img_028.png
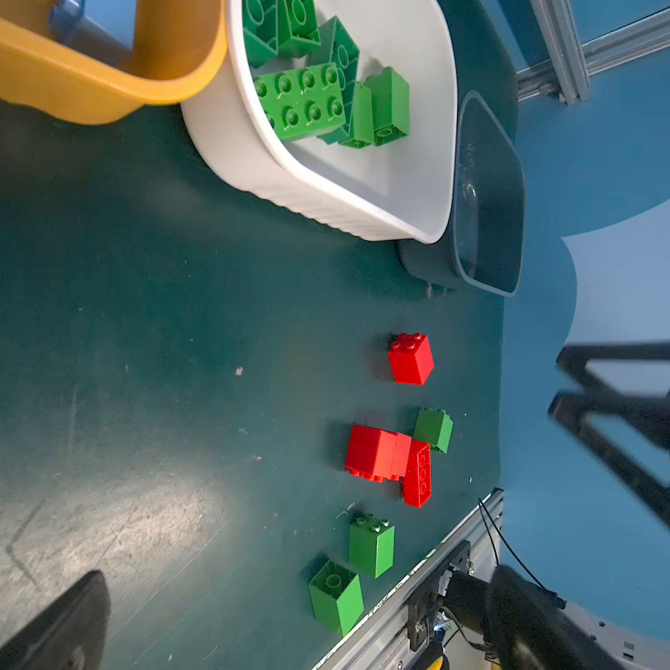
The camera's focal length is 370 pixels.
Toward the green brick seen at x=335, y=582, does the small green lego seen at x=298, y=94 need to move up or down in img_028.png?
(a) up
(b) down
(b) down
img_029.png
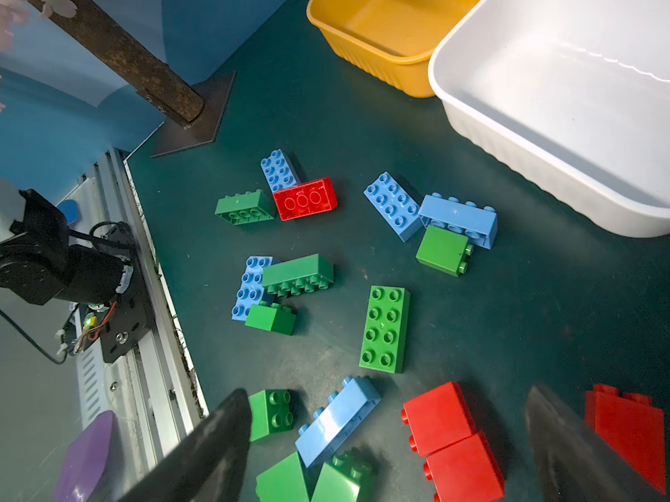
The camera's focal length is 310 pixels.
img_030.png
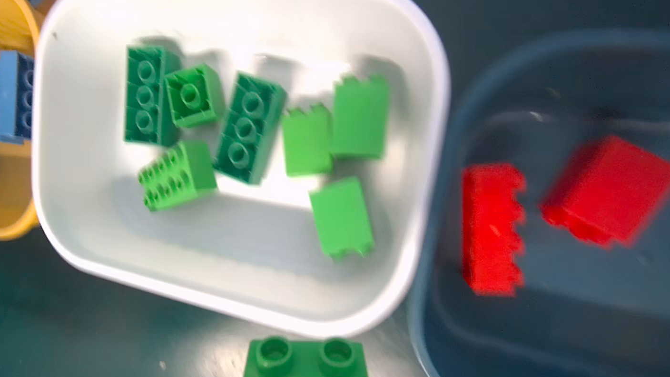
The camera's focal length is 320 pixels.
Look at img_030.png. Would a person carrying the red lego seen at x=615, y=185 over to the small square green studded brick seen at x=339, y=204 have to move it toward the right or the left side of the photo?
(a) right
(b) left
(b) left
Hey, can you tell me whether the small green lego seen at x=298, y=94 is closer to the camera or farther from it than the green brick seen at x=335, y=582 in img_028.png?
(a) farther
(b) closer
(b) closer
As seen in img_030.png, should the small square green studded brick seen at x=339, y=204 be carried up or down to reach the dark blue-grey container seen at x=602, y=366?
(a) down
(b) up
(a) down
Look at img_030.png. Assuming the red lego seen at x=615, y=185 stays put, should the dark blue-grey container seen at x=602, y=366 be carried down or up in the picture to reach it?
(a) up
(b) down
(a) up
